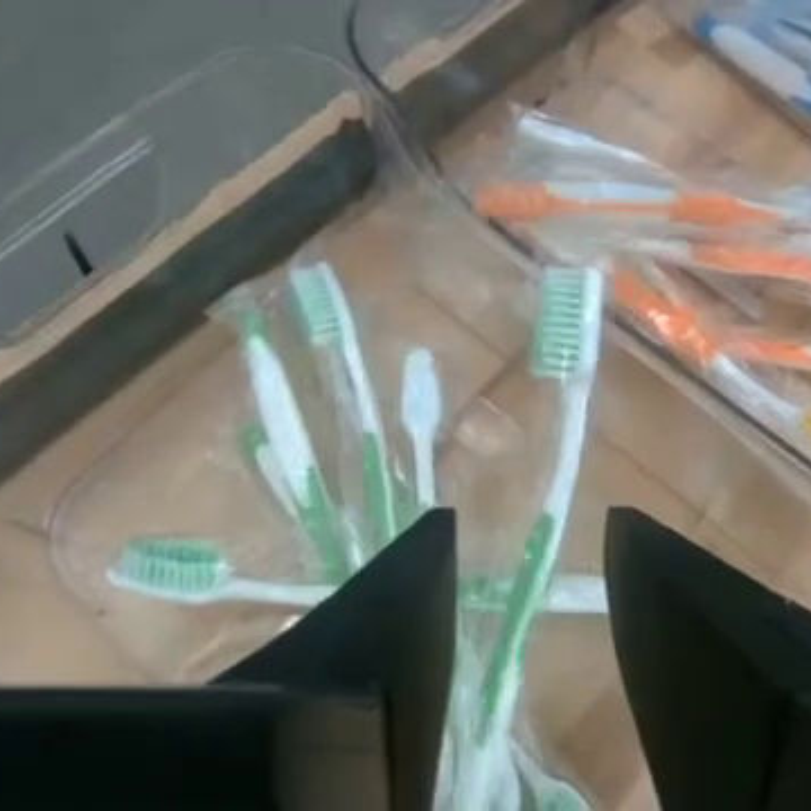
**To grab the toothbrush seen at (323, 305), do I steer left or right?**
left

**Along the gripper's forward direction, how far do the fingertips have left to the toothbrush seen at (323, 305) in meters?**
Roughly 0.158 m ahead of the tips.

